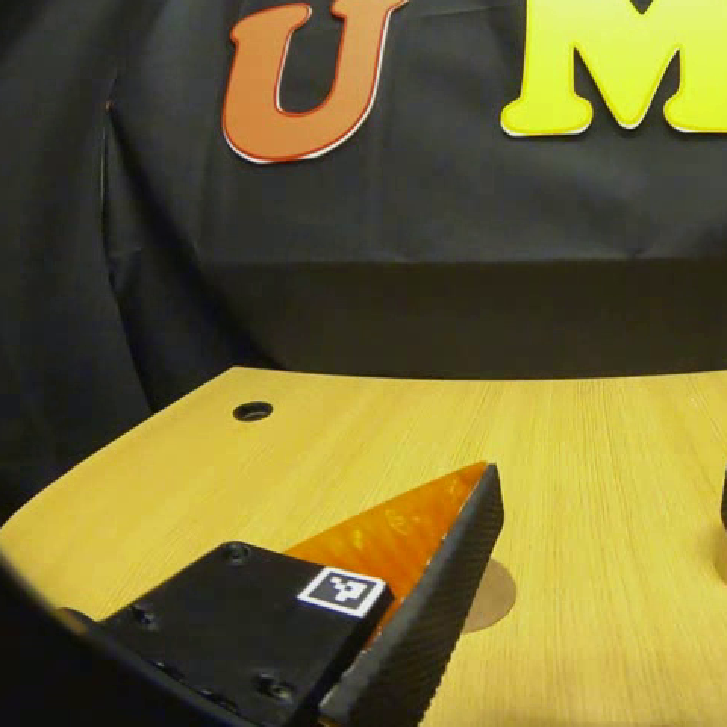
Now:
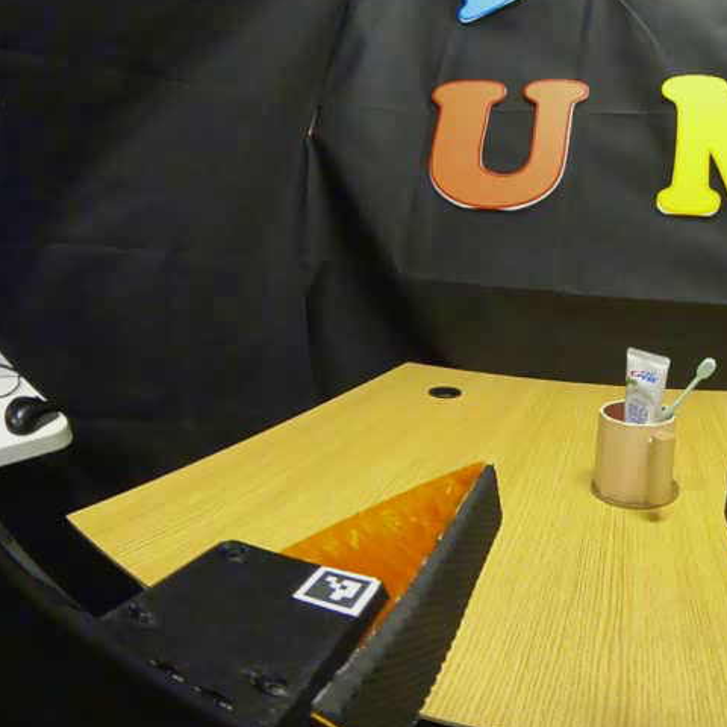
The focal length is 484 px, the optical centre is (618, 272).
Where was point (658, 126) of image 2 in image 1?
[501, 22]
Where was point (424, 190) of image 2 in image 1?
[218, 149]
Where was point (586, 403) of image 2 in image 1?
[431, 410]
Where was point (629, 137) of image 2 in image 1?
[462, 40]
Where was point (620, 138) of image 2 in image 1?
[450, 44]
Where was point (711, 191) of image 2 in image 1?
[578, 99]
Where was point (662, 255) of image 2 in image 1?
[515, 196]
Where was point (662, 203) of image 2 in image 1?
[509, 122]
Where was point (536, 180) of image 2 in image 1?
[342, 113]
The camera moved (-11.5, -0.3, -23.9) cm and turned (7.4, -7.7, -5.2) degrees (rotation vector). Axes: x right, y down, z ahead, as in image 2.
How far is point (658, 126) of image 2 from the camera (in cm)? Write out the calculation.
Same point in image 1: (501, 22)
Lens distortion: too large to triangulate
Depth ~ 82.0 cm
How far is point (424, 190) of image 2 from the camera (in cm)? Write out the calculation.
Same point in image 1: (218, 149)
Lens distortion: too large to triangulate
Depth ~ 81.1 cm
